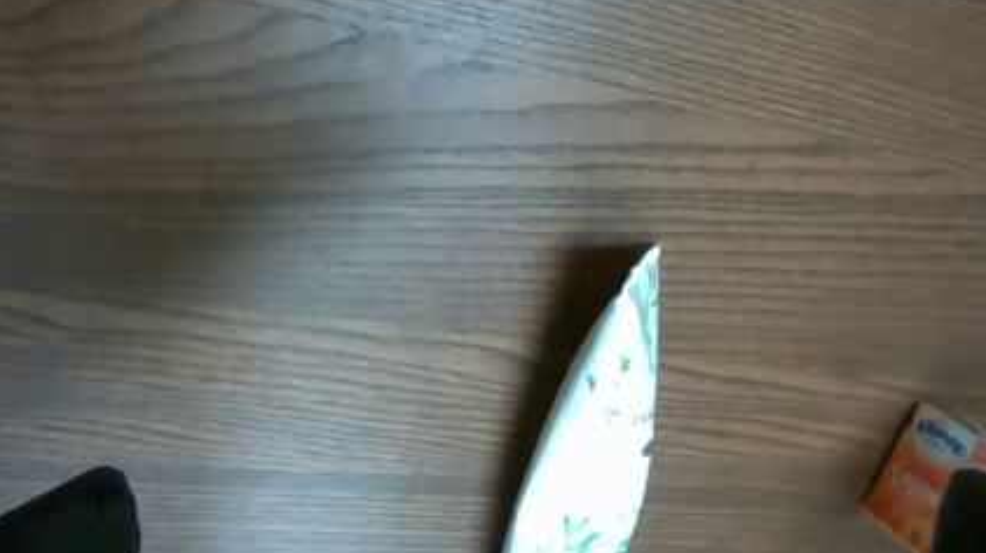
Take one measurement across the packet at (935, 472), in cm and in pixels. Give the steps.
True span ≈ 7.7 cm
Edges: (883, 529), (974, 431)
Span in the image = √((974 - 883)² + (529 - 431)²) = 134 px
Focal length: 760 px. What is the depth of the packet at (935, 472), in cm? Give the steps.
Depth = focal length × true span / span in the image = 760 × 7.7 / 134 = 43.7 cm
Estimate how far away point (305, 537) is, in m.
0.348
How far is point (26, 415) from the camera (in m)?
0.298
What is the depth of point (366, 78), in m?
0.304
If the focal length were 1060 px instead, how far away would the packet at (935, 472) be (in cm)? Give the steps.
Depth = focal length × true span / span in the image = 1060 × 7.7 / 134 = 60.9 cm
